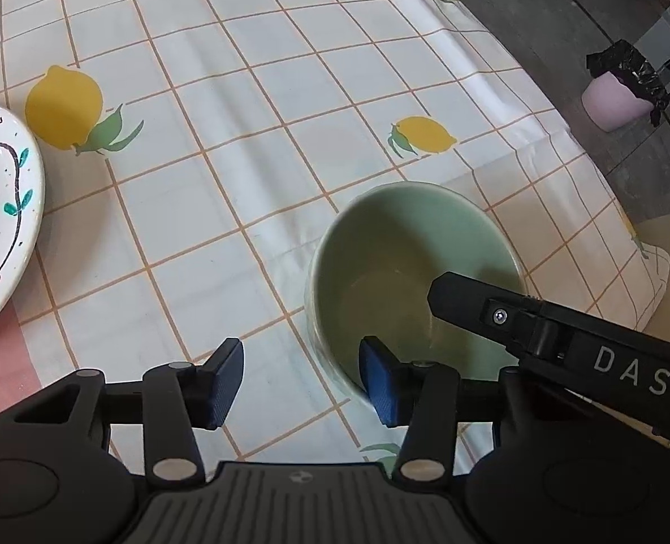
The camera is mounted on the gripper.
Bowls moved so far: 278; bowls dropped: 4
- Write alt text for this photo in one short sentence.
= A black gripper reaches toward a pale green bowl on a checked tablecloth with lemons printed on it.
- i need the depth for the point at (242,76)
(in cm) Number only.
= 22.4
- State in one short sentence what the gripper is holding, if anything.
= The gripper's jaws are open and it isn't holding anything.
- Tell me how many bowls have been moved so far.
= 278 bowls
- In this photo, does the point at (202,24) lie less than 11 centimeters from the point the shot was taken from? True or false?
= false
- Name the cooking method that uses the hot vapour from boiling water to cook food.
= Steaming
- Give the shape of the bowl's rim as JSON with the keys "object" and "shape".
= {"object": "bowl rim", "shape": "round"}
- what depth is the pale green bowl at (388,259) at
(in cm) Number only.
= 18.7
